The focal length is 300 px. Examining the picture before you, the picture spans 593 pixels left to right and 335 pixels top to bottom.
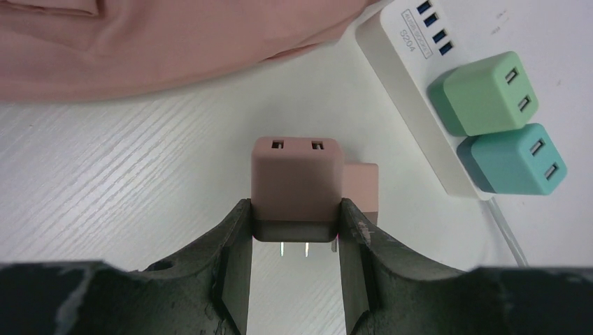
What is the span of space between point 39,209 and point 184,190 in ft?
0.248

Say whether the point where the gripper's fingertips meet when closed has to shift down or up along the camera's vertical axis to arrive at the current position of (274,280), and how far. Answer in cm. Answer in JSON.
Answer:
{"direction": "down", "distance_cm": 5.9}

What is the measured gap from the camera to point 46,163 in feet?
0.538

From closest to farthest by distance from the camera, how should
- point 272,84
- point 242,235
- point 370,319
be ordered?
point 370,319, point 242,235, point 272,84

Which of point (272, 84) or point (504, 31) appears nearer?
point (272, 84)

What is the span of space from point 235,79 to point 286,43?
1.65 inches

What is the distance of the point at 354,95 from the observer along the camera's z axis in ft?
0.718

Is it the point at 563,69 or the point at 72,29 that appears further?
the point at 563,69

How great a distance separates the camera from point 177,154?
184 millimetres

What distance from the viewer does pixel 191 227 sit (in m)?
0.189

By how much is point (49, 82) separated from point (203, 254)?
0.138 metres

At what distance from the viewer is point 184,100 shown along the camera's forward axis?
0.184m

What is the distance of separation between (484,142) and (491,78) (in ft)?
0.153

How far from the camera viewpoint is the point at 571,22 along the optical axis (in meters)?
0.286

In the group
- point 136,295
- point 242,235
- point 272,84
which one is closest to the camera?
point 136,295

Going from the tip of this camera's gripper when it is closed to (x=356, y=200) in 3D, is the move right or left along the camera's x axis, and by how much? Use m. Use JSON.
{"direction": "right", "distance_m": 0.038}

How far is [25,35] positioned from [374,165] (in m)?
0.200

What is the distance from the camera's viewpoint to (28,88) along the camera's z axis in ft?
0.490

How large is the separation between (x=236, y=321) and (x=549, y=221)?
1.068ft

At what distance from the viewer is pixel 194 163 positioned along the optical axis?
0.616 ft

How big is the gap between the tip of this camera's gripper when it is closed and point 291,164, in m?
0.031

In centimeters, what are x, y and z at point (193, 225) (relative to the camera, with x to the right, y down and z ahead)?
(-6.8, 3.6, 18.9)

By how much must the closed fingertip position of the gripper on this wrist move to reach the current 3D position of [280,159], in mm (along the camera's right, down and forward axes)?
(-7, -22, -24)

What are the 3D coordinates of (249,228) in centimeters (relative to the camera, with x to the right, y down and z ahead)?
(-2.1, 2.5, 12.6)

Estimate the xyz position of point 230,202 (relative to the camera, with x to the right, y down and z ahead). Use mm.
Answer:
(-46, 22, 196)

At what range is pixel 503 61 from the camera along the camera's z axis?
0.158m

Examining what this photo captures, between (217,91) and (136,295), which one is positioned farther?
(217,91)
